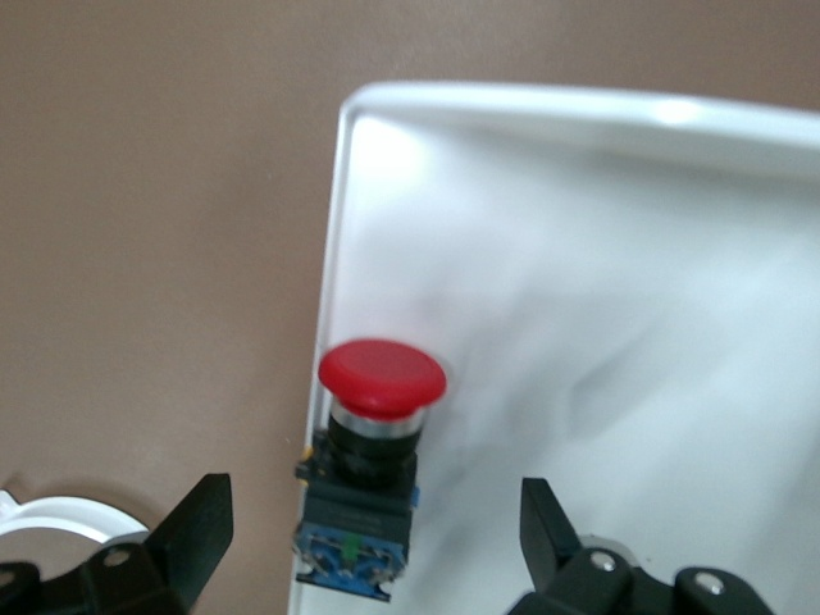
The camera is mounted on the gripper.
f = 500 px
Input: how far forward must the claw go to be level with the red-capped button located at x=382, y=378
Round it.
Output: 4 cm
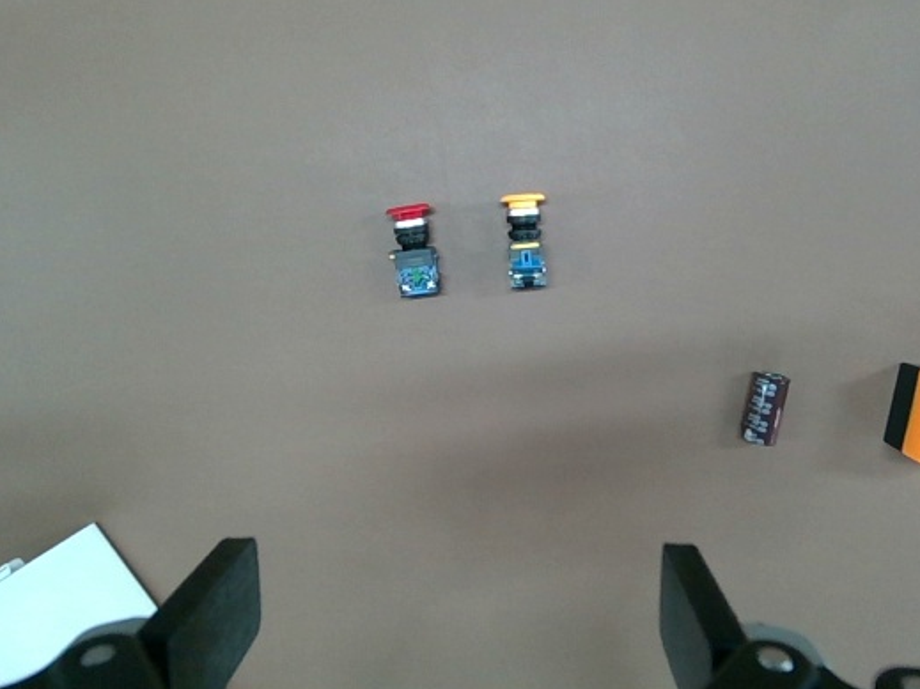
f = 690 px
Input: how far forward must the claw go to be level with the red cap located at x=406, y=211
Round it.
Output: 43 cm
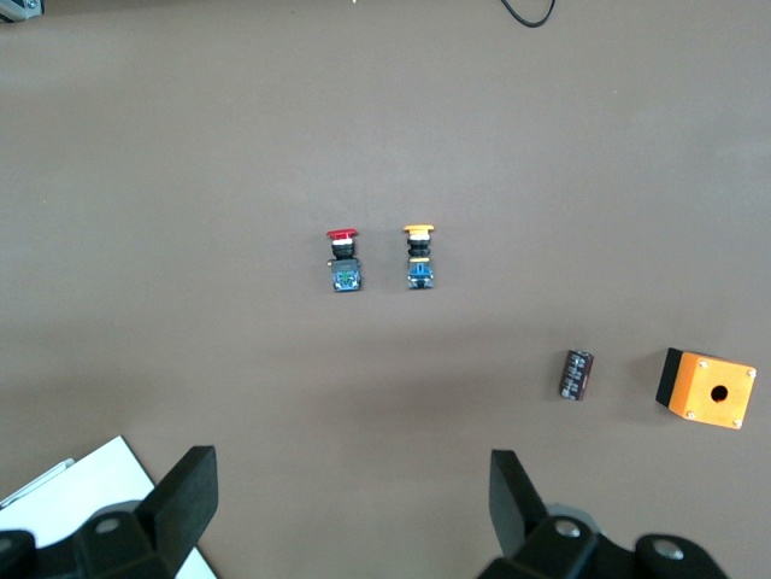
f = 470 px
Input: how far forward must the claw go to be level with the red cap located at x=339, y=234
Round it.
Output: 43 cm
